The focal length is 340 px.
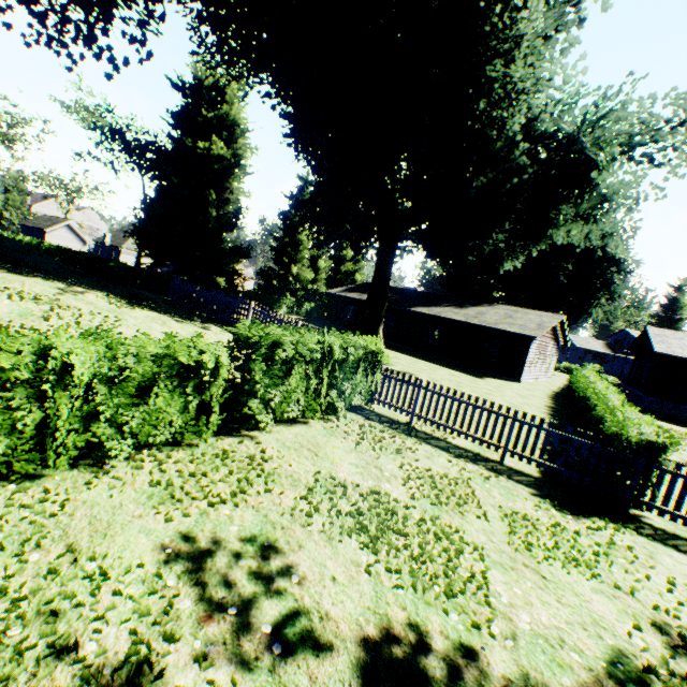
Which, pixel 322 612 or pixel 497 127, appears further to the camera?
pixel 497 127

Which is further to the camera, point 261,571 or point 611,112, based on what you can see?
point 611,112

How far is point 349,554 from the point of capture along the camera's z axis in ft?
14.2

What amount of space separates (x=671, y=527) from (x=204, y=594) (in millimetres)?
9141

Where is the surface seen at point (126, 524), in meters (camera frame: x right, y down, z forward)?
(-2.52, 2.10, 3.99)

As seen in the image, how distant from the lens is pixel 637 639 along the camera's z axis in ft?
12.9

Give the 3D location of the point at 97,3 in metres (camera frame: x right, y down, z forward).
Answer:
(-10.15, -13.99, 14.15)

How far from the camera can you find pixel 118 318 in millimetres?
9109

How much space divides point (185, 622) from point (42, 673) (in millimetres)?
963

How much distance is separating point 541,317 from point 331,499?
28.0 metres

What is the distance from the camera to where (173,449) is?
18.8 feet

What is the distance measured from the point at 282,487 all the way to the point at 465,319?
24852mm

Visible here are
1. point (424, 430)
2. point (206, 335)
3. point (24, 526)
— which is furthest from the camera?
point (206, 335)

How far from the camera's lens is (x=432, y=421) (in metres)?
9.68

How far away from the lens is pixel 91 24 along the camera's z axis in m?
16.8

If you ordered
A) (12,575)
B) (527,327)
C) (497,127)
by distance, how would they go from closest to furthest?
1. (12,575)
2. (497,127)
3. (527,327)

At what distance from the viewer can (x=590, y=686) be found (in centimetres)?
331

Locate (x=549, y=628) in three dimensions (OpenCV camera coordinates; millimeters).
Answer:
(2322, 3220, 3881)

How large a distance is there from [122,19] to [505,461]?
23.0 metres

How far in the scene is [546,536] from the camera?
5.76m

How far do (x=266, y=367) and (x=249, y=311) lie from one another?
292 inches

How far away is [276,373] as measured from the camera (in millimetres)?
6781

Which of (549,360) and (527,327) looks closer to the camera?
(527,327)
